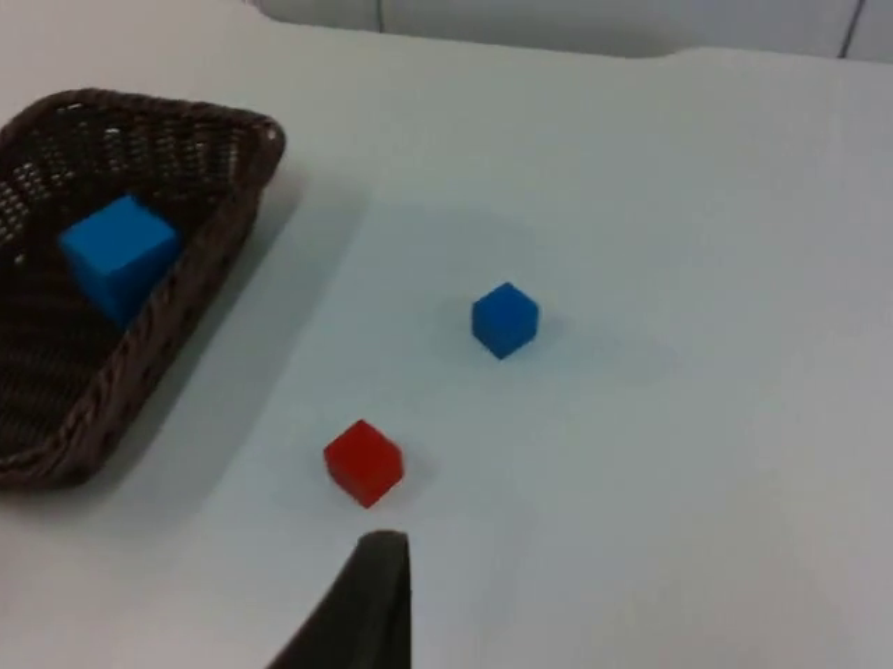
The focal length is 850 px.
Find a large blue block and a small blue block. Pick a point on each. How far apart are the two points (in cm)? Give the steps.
Large blue block: at (122, 257), depth ≈ 49.1 cm
Small blue block: at (504, 319), depth ≈ 49.4 cm
Gap in the image plane ≈ 22.3 cm
Depth gap = 49.4 − 49.1 = 0.3 cm
Straight-line distance = √(gap in the image plane² + depth gap²) = √(22.3² + 0.3²) = 22.3 cm
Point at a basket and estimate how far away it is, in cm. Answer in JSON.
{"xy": [211, 272], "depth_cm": 51.9}
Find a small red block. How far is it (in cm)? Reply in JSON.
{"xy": [364, 460], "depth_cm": 43.6}
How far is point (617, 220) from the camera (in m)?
0.586
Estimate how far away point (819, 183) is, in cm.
59.9
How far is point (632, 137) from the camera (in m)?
0.646
